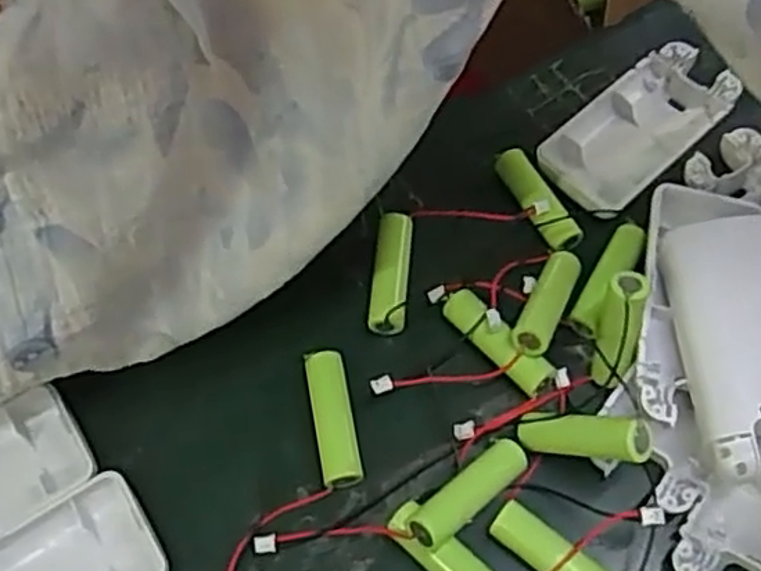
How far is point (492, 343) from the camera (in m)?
0.325
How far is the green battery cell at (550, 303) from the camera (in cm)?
33.3
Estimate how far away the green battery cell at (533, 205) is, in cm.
36.0
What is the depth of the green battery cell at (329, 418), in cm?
32.1
